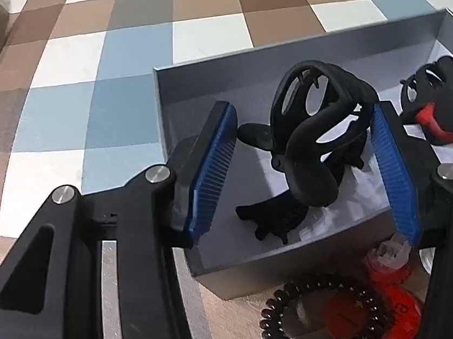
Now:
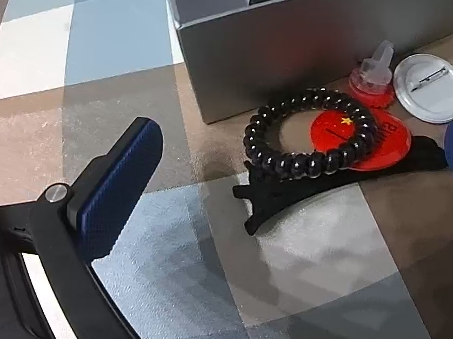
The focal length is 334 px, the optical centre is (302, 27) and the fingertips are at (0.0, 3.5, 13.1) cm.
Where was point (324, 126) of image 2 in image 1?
[337, 310]
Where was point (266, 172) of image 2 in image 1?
out of view
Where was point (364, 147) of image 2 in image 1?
out of view
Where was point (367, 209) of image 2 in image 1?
out of view
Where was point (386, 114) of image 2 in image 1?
[400, 291]
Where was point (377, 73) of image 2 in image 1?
[392, 257]
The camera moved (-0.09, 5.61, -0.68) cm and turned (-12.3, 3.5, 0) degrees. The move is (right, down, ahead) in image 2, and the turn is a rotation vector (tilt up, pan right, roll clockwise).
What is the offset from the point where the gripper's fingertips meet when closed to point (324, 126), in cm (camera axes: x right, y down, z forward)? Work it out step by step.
Same point in image 1: (337, 310)
Lens distortion: too large to triangulate
Depth ≈ 13.9 cm
Right of the camera ≈ 0.9 cm
Down from the camera ≈ 4.3 cm
From the fingertips = (right, down, depth) - fingertips = (0.9, 4.3, 13.9) - (0.0, 3.5, 13.1) = (0.9, 0.8, 0.8) cm
Between the fingers? maybe
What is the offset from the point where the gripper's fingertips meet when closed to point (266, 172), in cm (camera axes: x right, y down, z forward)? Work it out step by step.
Same point in image 1: out of view, so can't triangulate
Depth ≈ 11.6 cm
Right of the camera ≈ -1.4 cm
Down from the camera ≈ 5.4 cm
From the fingertips = (right, down, depth) - fingertips = (-1.4, 5.4, 11.6) - (0.0, 3.5, 13.1) = (-1.4, 1.9, -1.5) cm
Between the fingers? maybe
